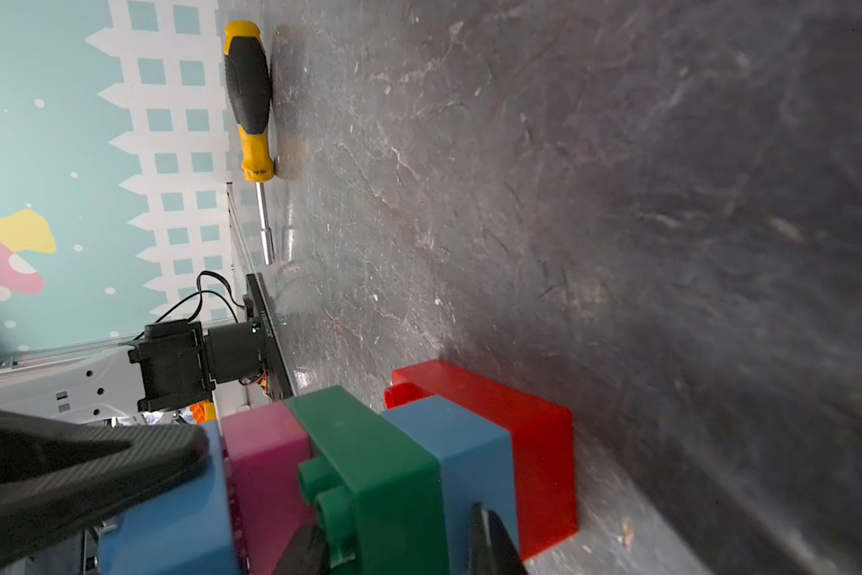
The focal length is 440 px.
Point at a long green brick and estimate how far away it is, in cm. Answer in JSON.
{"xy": [373, 477], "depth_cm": 8.8}
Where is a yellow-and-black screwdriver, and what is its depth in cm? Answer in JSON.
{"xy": [242, 46], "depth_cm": 31.7}
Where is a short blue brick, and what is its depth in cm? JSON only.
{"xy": [469, 444], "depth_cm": 9.6}
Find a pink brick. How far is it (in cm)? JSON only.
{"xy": [264, 436], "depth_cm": 11.1}
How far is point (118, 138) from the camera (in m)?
0.620
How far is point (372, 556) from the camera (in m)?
0.085
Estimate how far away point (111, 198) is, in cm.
66.4
